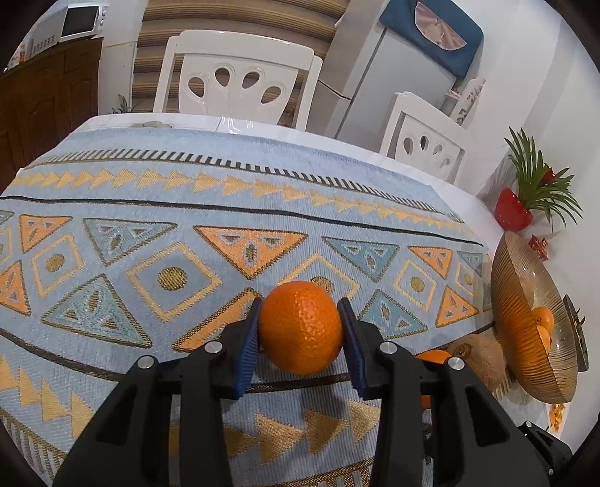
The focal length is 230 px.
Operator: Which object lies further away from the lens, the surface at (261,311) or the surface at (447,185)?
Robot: surface at (447,185)
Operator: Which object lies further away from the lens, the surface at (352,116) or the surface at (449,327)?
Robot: surface at (352,116)
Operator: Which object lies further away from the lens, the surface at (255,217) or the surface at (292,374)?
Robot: surface at (255,217)
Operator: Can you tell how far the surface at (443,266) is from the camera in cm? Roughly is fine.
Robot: 23
